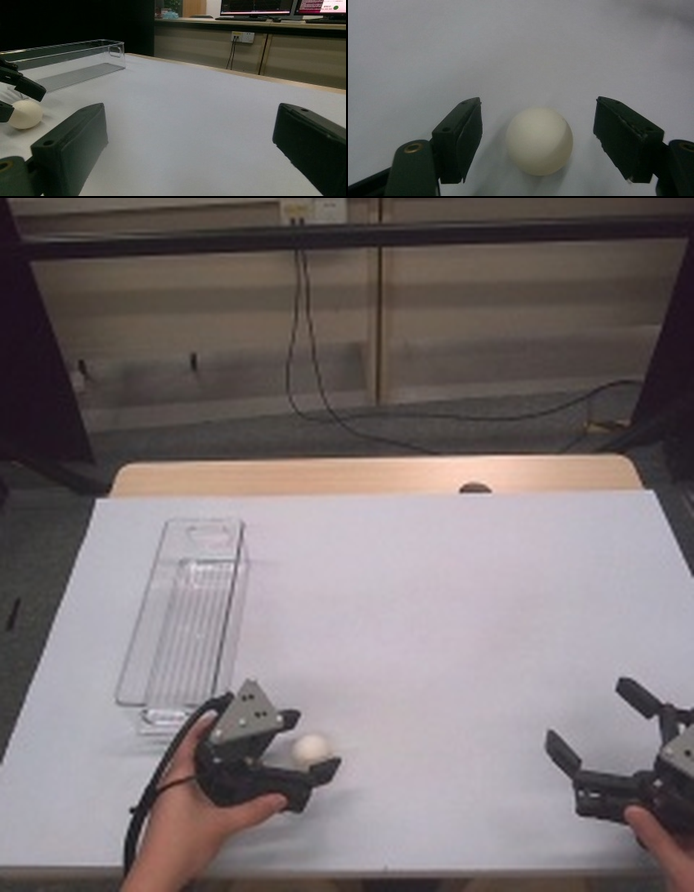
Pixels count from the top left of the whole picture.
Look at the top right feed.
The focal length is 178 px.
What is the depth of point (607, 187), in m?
0.119
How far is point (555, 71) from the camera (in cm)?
17.7
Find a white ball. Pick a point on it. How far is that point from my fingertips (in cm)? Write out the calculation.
Where the fingertips would meet: pixel (536, 109), depth ≈ 11.4 cm
White ball: pixel (540, 141), depth ≈ 9.4 cm
Forward = object depth - fingertip depth = 9.4 - 11.4 = -2.0 cm
Right of the fingertips ≈ 0.1 cm
Down from the fingertips ≈ 1.6 cm
Straight-line distance = √(forward² + right² + down²) = √((-2.0)² + 0.1² + 1.6²) = 2.6 cm
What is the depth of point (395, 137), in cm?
12.2
